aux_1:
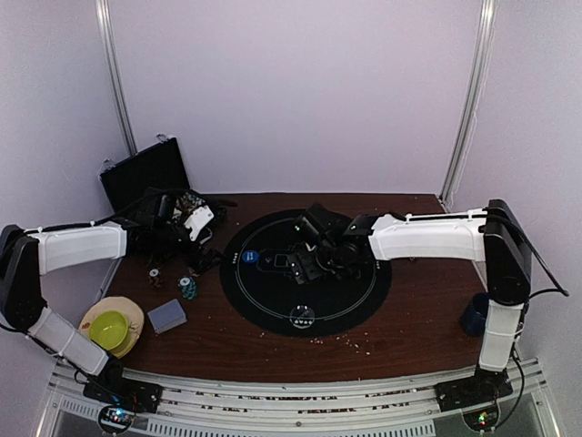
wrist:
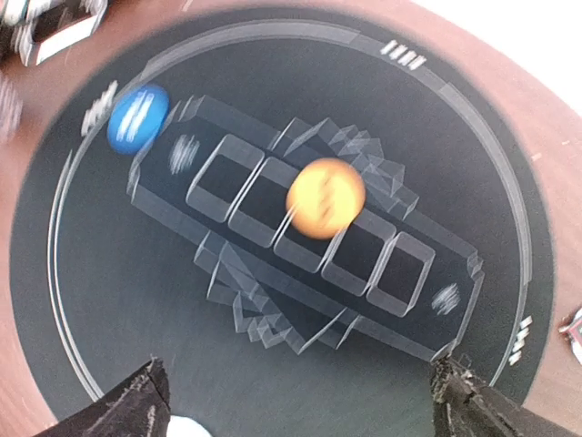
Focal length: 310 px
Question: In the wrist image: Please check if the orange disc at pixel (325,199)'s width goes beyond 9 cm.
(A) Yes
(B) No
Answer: B

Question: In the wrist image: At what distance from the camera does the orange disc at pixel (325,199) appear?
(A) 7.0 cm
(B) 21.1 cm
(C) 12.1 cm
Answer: B

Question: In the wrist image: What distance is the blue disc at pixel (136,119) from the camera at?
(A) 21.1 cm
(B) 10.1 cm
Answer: A

